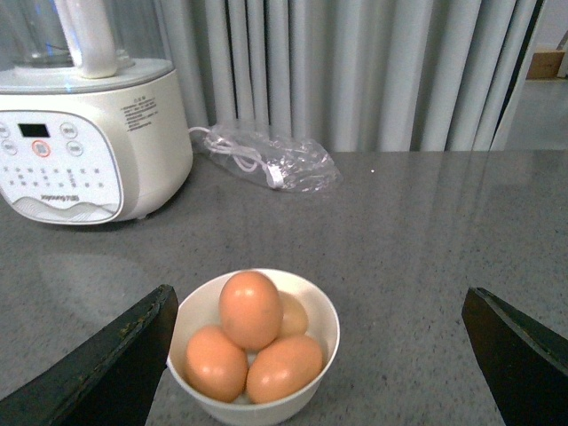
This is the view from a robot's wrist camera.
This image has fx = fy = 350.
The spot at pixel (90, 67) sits 35.7 cm from the camera.
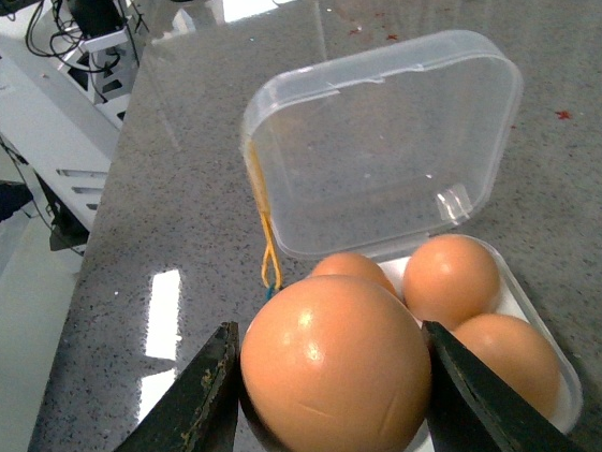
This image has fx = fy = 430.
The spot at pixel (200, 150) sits 39.5 cm from the camera.
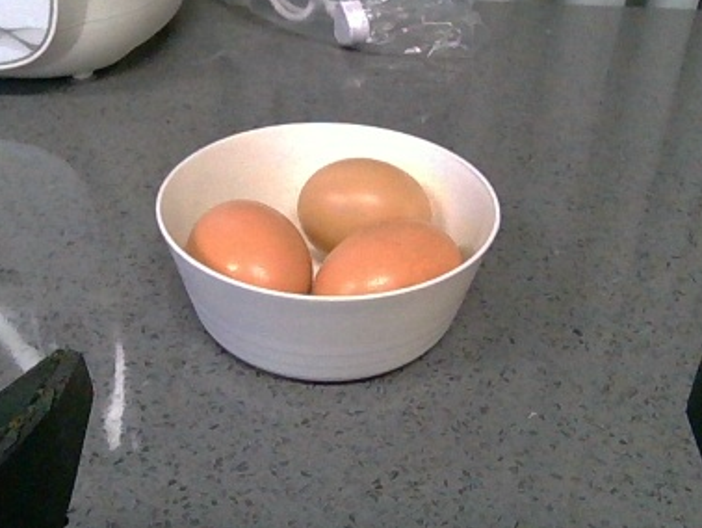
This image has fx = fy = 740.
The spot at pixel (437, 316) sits 23.8 cm from the camera.
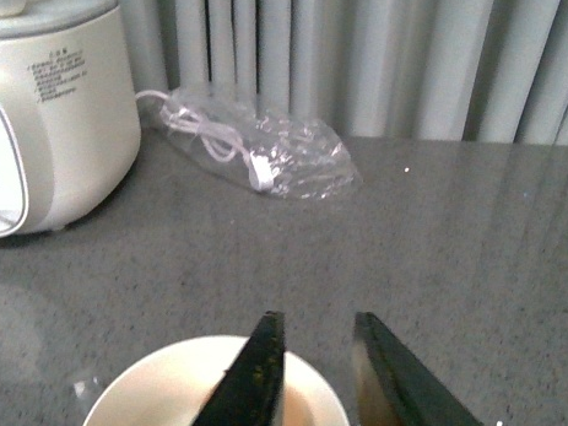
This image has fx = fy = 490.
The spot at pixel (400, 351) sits 8.4 cm from the camera.
